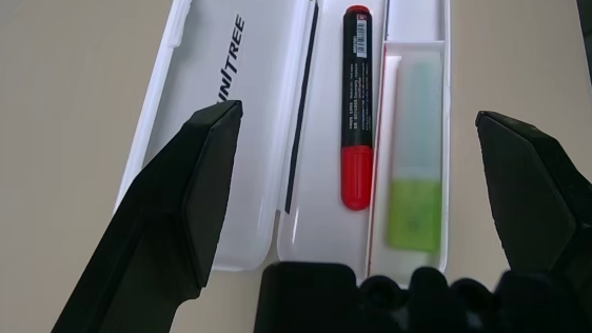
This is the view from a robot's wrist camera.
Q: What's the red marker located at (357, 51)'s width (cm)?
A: From the image, the width of the red marker located at (357, 51) is estimated at 1.6 centimetres.
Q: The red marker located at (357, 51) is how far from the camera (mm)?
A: The red marker located at (357, 51) is at a depth of 249 millimetres.
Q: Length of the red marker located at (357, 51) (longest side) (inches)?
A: The physical length of the red marker located at (357, 51) comes to roughly 4.9 inches.
